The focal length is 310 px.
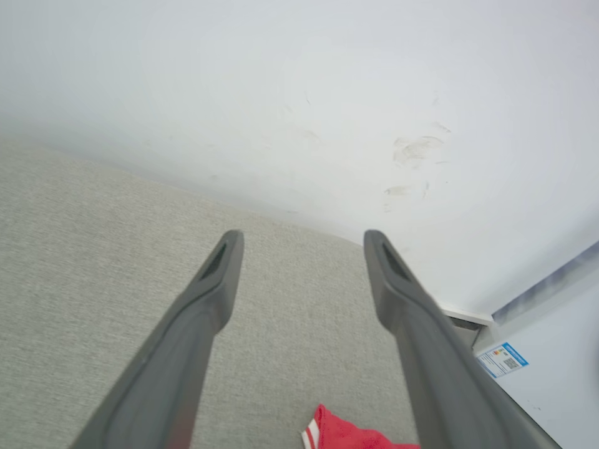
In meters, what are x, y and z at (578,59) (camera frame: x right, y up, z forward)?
(0.428, 0.254, 0.447)

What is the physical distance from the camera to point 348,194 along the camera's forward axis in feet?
2.034

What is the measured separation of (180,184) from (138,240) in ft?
1.019

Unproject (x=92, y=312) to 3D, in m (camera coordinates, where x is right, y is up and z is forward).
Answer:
(-0.173, -0.073, 0.253)

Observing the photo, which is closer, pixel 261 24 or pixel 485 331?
pixel 261 24

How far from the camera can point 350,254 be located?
0.449 meters

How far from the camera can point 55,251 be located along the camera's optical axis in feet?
0.912

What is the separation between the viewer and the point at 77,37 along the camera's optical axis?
17.35 inches

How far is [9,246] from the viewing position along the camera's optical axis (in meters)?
0.264

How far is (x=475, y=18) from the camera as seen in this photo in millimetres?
418

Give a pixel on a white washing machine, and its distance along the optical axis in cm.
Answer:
(588, 374), 67.6 cm

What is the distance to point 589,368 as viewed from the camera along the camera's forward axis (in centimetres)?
67.2

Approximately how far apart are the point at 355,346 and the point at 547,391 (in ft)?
2.485

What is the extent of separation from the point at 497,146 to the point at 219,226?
1.663 feet

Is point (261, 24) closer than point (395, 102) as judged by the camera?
Yes

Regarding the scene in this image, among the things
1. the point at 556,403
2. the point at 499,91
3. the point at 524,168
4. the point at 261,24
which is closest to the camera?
the point at 261,24

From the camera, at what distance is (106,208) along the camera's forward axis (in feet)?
1.111

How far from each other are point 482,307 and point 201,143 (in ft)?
2.869
